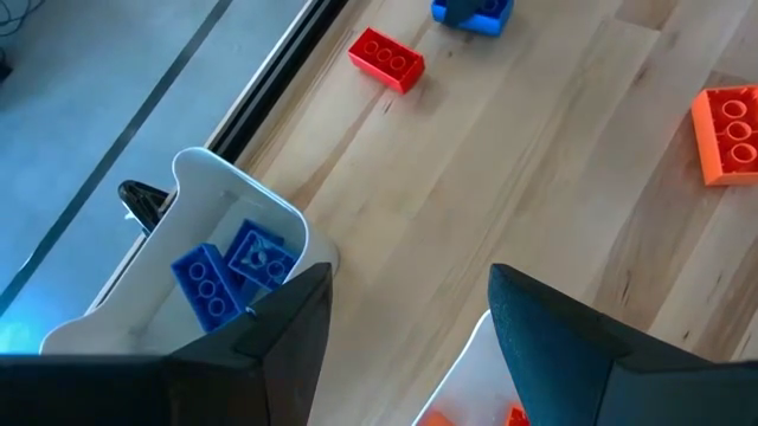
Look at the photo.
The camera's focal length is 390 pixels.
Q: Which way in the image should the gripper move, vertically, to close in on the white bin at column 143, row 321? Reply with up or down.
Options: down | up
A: down
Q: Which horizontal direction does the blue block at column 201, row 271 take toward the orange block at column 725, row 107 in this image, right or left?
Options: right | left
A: right
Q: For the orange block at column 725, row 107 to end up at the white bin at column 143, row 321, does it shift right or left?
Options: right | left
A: left
